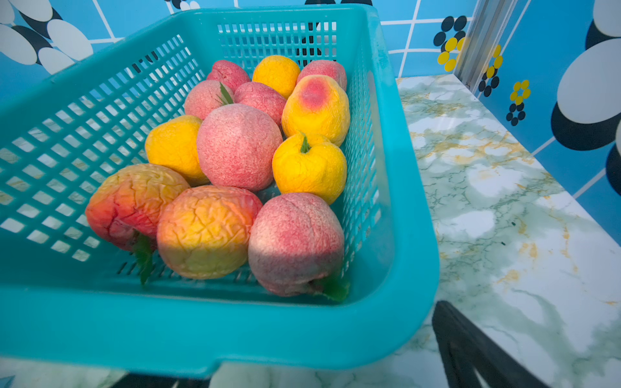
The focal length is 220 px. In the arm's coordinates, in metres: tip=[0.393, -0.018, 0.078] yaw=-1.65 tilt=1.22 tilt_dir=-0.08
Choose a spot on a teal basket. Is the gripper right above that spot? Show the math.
Teal basket: at (81, 314)
Spot straight below the gripper: (325, 345)
Gap right in the picture: about -0.072 m
Gap up in the picture: about -0.010 m, after correcting for the viewing angle (in raw pixels, the point is above the landing spot)
Picture right, in the arm's axes = (cos(yaw), sin(yaw)) = (cos(-1.65), sin(-1.65)) = (-0.079, -0.997)
Picture up, in the arm's axes = (-sin(yaw), cos(yaw)) = (0.997, -0.079)
Move = gap right * picture right + gap up * picture up = -0.072 * (-0.079, -0.997) + (-0.010) * (0.997, -0.079) = (-0.004, 0.073) m
Target = tip + move = (0.393, -0.018) + (-0.004, 0.073) = (0.389, 0.055) m
Distance to move = sqrt((-0.004)^2 + 0.073^2) = 0.073 m
Lined up (within 0.02 m)? 0.073 >= 0.02, so no
